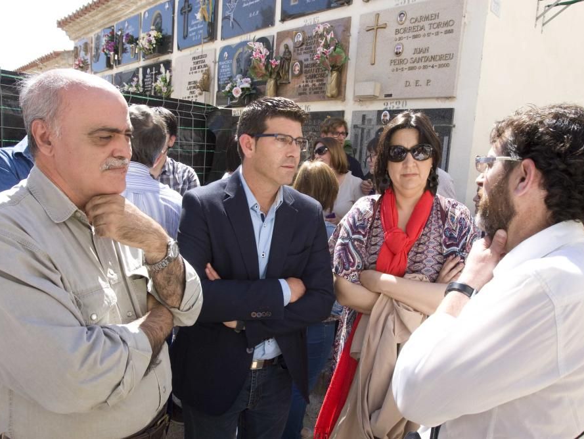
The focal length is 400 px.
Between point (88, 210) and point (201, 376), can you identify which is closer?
point (88, 210)

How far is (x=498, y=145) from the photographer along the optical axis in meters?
1.37

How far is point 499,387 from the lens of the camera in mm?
1012

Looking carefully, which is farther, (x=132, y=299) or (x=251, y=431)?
(x=251, y=431)

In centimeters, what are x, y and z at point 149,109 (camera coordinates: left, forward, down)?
(84, 238, -65)

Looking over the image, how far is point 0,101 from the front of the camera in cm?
325

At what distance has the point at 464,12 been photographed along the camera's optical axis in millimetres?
4435

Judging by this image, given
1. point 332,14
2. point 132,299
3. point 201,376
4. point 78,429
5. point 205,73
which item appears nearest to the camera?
point 78,429

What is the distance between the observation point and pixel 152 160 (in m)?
2.32

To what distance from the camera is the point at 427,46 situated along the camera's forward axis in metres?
4.72

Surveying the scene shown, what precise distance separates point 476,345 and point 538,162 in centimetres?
60

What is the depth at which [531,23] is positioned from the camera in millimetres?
5165

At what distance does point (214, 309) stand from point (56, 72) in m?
1.01

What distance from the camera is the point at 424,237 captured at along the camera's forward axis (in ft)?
6.70

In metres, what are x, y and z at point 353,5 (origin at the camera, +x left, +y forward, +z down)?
(-0.83, 5.41, -2.87)

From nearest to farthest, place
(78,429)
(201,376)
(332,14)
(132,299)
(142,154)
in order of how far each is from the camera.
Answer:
(78,429), (132,299), (201,376), (142,154), (332,14)

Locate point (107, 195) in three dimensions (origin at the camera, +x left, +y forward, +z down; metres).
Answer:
(0.59, 1.29, -0.08)

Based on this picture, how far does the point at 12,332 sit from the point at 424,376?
1048 mm

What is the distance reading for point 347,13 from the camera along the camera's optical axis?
551 cm

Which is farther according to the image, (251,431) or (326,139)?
(326,139)

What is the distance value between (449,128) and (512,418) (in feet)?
13.5

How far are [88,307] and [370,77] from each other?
4.89 meters

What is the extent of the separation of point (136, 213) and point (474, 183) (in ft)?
14.0
